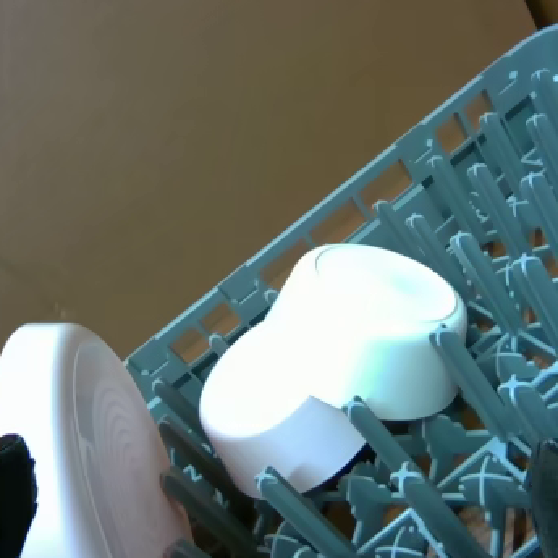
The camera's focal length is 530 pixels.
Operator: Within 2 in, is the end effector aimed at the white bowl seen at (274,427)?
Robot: Nope.
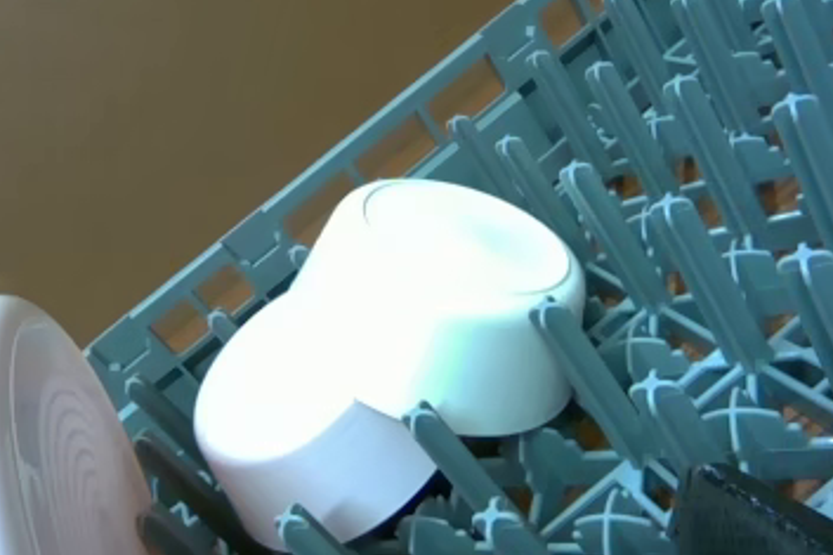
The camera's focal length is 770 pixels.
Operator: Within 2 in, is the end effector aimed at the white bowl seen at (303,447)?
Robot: Nope.
